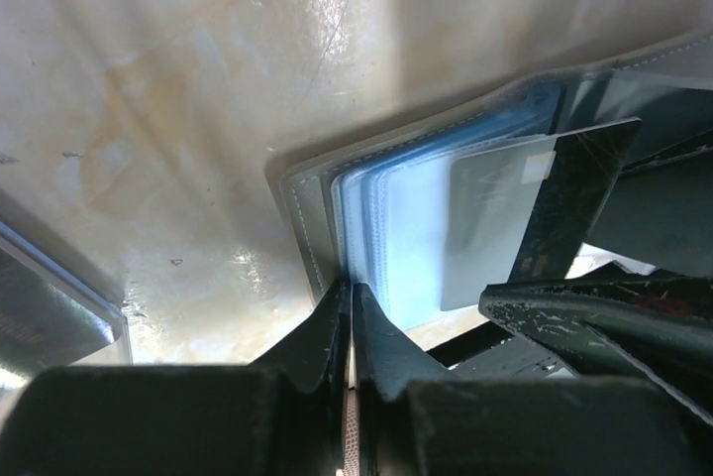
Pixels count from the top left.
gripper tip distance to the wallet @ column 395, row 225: 3.3 cm
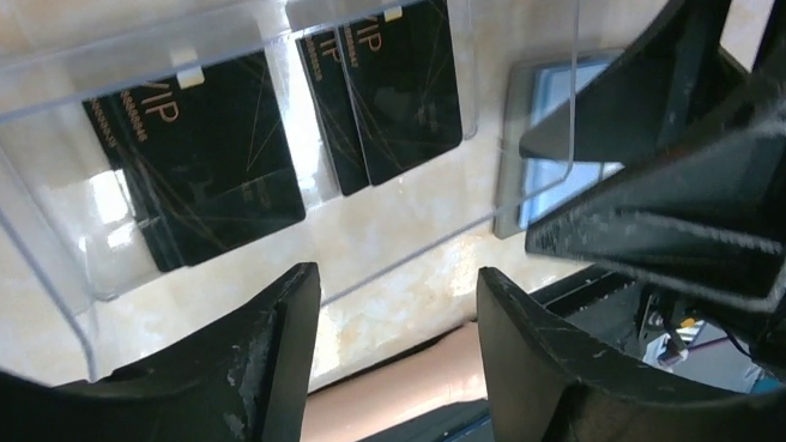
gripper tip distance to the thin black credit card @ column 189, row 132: 10.0 cm
